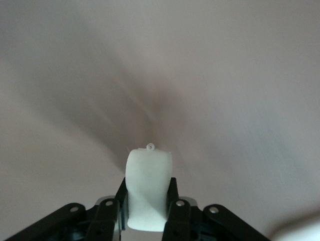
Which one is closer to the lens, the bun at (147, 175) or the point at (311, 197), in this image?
bun at (147, 175)

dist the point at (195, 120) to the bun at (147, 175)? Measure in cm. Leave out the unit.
7.0

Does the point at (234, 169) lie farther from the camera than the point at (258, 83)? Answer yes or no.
yes

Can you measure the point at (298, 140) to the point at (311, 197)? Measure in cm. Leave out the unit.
7.2

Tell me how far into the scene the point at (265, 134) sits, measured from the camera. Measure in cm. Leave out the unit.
17.8

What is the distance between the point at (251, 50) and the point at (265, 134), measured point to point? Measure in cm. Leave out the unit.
7.7

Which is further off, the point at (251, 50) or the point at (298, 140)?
point at (298, 140)

